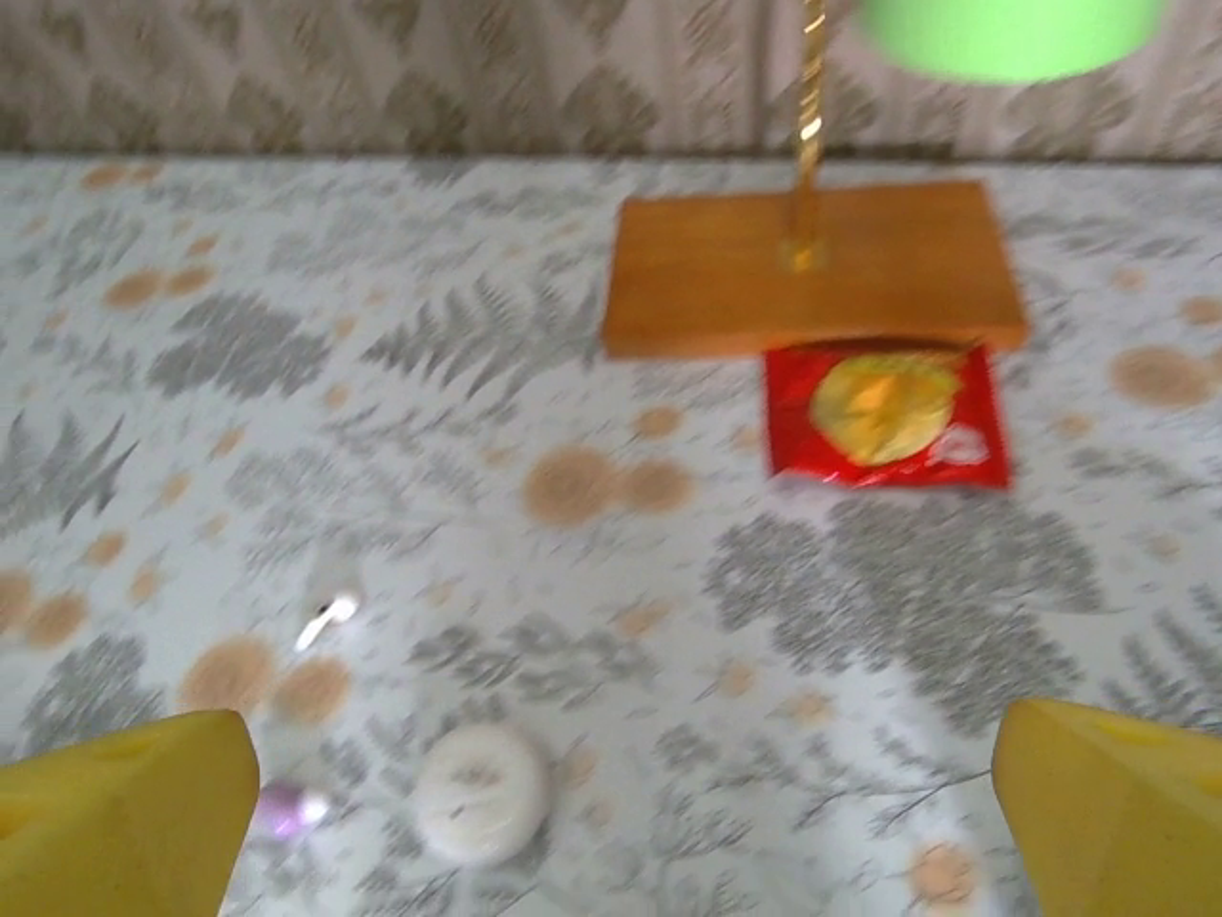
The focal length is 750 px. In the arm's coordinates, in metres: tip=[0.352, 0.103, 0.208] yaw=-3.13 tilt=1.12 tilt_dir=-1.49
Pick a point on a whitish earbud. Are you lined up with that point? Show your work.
Whitish earbud: at (329, 616)
Going straight down, the gripper lands: below the image
Gap right in the image ≈ -0.153 m
Gap up in the image ≈ 0.120 m
Image right, in the arm's axes = (cos(yaw), sin(yaw)) = (cos(-3.13), sin(-3.13)) = (-1.000, -0.012)
Image up, in the arm's axes = (-sin(yaw), cos(yaw)) = (0.012, -1.000)
Move = gap right × image right + gap up × image up = -0.153 × (-1.000, -0.012) + 0.120 × (0.012, -1.000) = (0.154, -0.118) m
Goal = tip + move = (0.352, 0.103) + (0.154, -0.118) = (0.506, -0.015) m
Distance to move = √(0.154² + (-0.118)²) = 0.194 m
Lined up (within 0.02 m)? 0.194 ≥ 0.02, so no
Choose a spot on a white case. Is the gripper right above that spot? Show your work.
White case: at (482, 791)
Going straight down, the gripper lands: below the image
Gap right in the image ≈ -0.076 m
Gap up in the image ≈ 0.043 m
Image right, in the arm's axes = (cos(yaw), sin(yaw)) = (cos(-3.13), sin(-3.13)) = (-1.000, -0.012)
Image up, in the arm's axes = (-sin(yaw), cos(yaw)) = (0.012, -1.000)
Move = gap right × image right + gap up × image up = -0.076 × (-1.000, -0.012) + 0.043 × (0.012, -1.000) = (0.077, -0.042) m
Goal = tip + move = (0.352, 0.103) + (0.077, -0.042) = (0.429, 0.061) m
Distance to move = √(0.077² + (-0.042)²) = 0.088 m
Lined up (within 0.02 m)? 0.088 ≥ 0.02, so no
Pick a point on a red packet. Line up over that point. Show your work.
Red packet: at (883, 411)
Going straight down, the gripper lands: below the image
Gap right in the image ≈ 0.097 m
Gap up in the image ≈ 0.195 m
Image right, in the arm's axes = (cos(yaw), sin(yaw)) = (cos(-3.13), sin(-3.13)) = (-1.000, -0.012)
Image up, in the arm's axes = (-sin(yaw), cos(yaw)) = (0.012, -1.000)
Move = gap right × image right + gap up × image up = 0.097 × (-1.000, -0.012) + 0.195 × (0.012, -1.000) = (-0.095, -0.196) m
Goal = tip + move = (0.352, 0.103) + (-0.095, -0.196) = (0.257, -0.093) m
Distance to move = √((-0.095)² + (-0.196)²) = 0.218 m
Lined up before the move (within 0.02 m)? 0.218 ≥ 0.02, so no
